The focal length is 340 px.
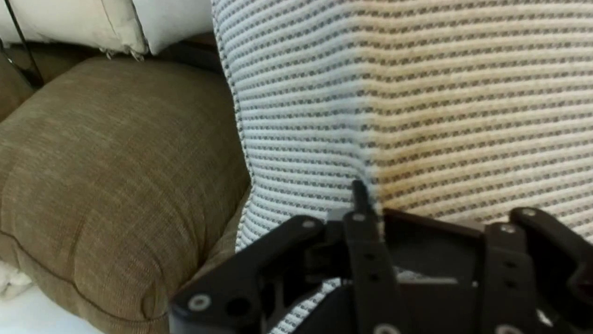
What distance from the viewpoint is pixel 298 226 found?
0.119m

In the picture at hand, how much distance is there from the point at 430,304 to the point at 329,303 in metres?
0.025

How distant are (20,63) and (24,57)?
1.4 centimetres

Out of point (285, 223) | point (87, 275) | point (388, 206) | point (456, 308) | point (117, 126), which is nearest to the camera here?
point (456, 308)

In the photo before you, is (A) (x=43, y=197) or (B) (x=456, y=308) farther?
(A) (x=43, y=197)

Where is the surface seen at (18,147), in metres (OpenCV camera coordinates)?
(-0.452, -0.032, 0.560)

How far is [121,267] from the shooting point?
49.4 centimetres

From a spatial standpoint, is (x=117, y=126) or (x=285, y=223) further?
(x=117, y=126)

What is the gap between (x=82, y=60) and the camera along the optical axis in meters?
0.738

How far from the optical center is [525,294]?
7.7 centimetres

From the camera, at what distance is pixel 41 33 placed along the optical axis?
0.677m

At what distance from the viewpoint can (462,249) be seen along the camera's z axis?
97mm

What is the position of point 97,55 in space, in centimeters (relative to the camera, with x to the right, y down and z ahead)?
(-42.5, -23.9, 73.6)

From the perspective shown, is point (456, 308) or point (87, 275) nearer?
point (456, 308)

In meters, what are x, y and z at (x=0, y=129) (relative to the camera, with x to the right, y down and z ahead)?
(-0.511, -0.065, 0.595)

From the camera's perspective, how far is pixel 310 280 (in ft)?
0.401

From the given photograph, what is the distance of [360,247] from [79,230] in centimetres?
54.6

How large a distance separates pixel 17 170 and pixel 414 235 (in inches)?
25.42

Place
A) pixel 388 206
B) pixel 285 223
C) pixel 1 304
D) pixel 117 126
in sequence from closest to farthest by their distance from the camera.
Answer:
pixel 285 223
pixel 388 206
pixel 117 126
pixel 1 304

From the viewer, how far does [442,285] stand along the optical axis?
9.0 cm

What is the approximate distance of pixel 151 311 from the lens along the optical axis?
0.504m

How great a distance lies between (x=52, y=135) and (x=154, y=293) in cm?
31.7

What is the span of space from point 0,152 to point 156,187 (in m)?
0.269
